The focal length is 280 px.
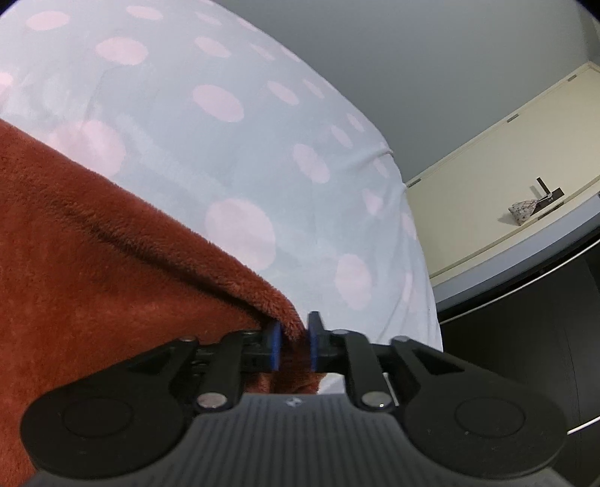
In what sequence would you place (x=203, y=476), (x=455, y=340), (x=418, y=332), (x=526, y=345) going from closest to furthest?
1. (x=203, y=476)
2. (x=418, y=332)
3. (x=526, y=345)
4. (x=455, y=340)

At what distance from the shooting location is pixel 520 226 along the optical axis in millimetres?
993

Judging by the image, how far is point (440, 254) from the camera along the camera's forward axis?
1.308 metres

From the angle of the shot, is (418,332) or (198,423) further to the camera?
(418,332)

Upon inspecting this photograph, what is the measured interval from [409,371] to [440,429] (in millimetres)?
26

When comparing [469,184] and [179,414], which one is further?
[469,184]

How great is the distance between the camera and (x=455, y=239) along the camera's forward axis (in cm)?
126.6

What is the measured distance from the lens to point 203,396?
0.186 ft

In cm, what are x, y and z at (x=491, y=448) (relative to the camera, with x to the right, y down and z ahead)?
(3.8, 3.6, 3.4)

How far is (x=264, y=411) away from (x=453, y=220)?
154.3 cm

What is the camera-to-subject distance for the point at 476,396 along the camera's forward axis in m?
0.050

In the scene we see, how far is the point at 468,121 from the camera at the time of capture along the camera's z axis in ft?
4.343

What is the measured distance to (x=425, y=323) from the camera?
0.374 m

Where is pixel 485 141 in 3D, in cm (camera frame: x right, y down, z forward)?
(114.9, -71.8, 128.2)

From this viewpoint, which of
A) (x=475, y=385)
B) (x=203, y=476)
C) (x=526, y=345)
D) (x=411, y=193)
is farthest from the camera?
(x=411, y=193)

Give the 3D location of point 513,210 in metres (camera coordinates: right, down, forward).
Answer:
(1.073, -0.245, 1.043)

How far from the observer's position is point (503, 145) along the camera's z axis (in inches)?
46.22

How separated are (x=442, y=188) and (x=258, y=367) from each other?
1673mm

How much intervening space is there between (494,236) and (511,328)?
0.450m

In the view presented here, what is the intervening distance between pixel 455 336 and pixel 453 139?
121.4 cm

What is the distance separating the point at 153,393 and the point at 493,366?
134.0cm

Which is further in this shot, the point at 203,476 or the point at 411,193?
the point at 411,193

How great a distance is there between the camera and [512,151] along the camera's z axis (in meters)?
1.117
